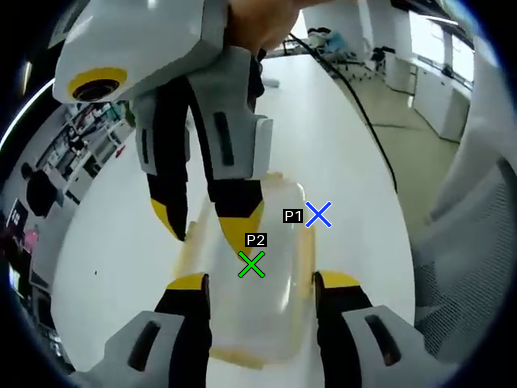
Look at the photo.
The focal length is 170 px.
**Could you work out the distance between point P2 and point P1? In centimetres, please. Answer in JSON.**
{"result_cm": 11}

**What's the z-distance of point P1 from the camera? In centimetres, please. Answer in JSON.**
{"result_cm": 22}

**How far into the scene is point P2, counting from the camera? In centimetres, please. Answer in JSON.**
{"result_cm": 20}

